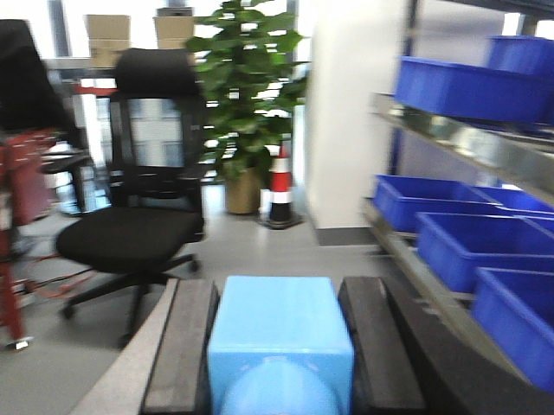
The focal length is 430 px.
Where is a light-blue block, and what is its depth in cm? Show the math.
Position in the image: (281, 350)
Opposite edges: (209, 345), (351, 345)
Apparent size = 351 - 209 = 142 px
Real size: about 2.9 cm
Distance = focal length * real size / apparent size = 430 * 2.9 / 142 = 8.8 cm
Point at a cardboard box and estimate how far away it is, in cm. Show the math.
Position in the image: (108, 29)
Opposite edges: (89, 41), (129, 41)
Apparent size = 129 - 89 = 40 px
Real size: about 21.4 cm
Distance = focal length * real size / apparent size = 430 * 21.4 / 40 = 230.1 cm
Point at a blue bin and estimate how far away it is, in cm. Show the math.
Position in the image: (445, 88)
Opposite edges: (469, 117), (477, 66)
Apparent size = sqrt((477 - 469)^2 + (117 - 66)^2) = 52 px
Real size: about 16.3 cm
Distance = focal length * real size / apparent size = 430 * 16.3 / 52 = 134.8 cm
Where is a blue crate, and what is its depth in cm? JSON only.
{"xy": [512, 307], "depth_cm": 110.3}
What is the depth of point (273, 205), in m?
2.598
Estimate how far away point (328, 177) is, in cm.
222.7
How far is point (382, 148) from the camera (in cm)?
214.3
